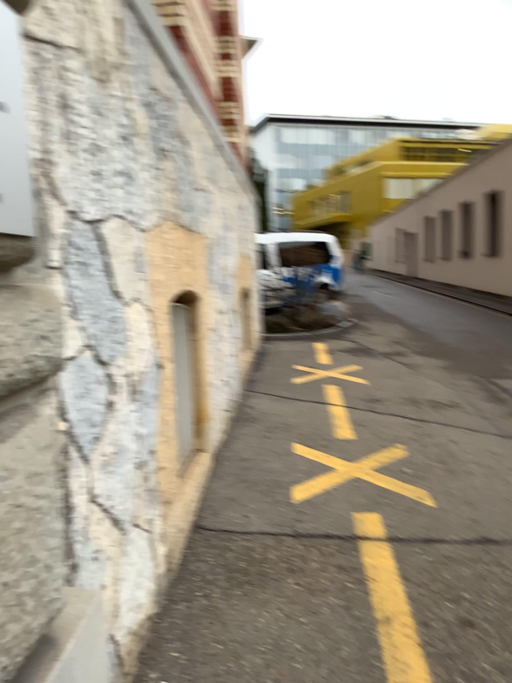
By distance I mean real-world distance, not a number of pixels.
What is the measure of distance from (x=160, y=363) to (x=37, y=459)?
134cm

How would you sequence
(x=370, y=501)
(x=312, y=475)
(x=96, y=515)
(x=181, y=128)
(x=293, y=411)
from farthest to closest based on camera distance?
(x=293, y=411) → (x=312, y=475) → (x=370, y=501) → (x=181, y=128) → (x=96, y=515)

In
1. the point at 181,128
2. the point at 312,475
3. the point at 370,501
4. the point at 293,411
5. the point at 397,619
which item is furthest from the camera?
the point at 293,411

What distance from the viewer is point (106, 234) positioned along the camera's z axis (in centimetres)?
175

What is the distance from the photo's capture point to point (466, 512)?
3.07 meters

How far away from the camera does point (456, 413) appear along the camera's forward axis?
4836 millimetres

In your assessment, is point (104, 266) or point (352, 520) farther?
point (352, 520)

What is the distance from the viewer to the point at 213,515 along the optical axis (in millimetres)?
3055

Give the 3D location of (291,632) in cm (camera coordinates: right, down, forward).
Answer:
(13, 112, 212)

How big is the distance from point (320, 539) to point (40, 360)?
82.9 inches

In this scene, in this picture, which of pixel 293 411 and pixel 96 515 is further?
pixel 293 411

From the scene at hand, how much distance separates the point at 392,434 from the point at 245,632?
2.48 m

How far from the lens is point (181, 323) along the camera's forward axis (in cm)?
314

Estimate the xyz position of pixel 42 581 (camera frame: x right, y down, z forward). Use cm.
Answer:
(-39, 46, 104)

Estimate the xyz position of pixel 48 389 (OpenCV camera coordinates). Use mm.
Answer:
(-446, 120, 1214)

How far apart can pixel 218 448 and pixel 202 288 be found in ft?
4.13

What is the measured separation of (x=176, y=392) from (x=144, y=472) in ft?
2.98

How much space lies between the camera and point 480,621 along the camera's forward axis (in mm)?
2160

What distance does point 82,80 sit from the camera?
155cm

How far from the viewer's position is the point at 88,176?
5.19ft

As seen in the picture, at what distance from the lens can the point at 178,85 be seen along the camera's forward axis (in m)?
2.90

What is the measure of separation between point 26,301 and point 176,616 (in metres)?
1.60

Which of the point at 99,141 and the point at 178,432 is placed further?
the point at 178,432
